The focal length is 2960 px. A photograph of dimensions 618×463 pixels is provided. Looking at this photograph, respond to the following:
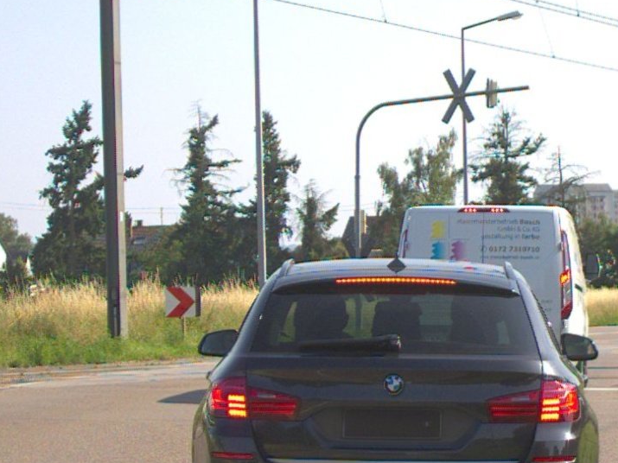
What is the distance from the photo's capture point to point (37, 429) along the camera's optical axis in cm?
2406

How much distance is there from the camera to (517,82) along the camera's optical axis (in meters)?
66.6

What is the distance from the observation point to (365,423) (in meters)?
12.6

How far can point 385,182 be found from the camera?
67643mm

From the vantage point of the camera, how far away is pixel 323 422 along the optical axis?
41.0 feet

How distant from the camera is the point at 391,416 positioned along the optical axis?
1247cm

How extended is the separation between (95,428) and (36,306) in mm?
24220

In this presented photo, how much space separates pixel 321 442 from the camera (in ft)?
41.3

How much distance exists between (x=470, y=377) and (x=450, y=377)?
91 millimetres

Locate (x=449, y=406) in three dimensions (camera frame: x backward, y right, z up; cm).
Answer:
(-1255, 60, -74)

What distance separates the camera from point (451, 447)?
12348 millimetres

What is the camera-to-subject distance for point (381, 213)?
67541 millimetres

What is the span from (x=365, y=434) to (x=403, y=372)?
0.32 metres

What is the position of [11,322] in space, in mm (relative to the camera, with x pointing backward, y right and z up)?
(-45262, -4537, -1382)

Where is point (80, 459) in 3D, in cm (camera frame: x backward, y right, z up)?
(-2099, -162, -160)
